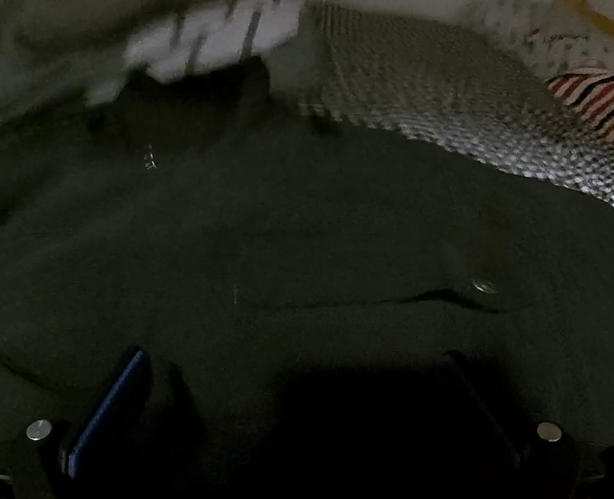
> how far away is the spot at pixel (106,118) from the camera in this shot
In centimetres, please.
26.3 cm
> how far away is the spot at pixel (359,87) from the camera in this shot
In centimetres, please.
40.8 cm
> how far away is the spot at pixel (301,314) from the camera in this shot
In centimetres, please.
13.9 cm
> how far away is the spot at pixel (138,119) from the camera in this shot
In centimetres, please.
25.0 cm
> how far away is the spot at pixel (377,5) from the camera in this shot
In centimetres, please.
88.6 cm
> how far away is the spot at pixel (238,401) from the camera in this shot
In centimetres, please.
11.3 cm
